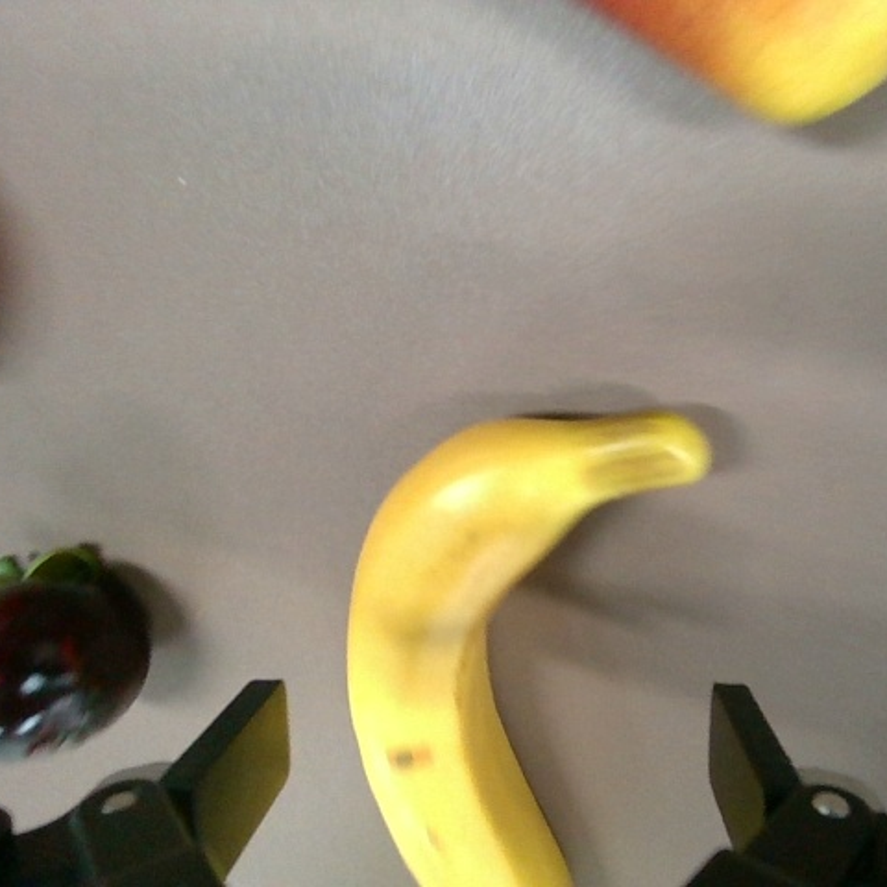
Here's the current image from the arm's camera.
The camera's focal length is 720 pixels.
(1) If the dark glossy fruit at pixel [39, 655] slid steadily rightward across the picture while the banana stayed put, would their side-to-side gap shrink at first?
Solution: Yes
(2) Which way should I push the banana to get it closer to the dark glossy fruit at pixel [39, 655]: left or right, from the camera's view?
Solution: Left
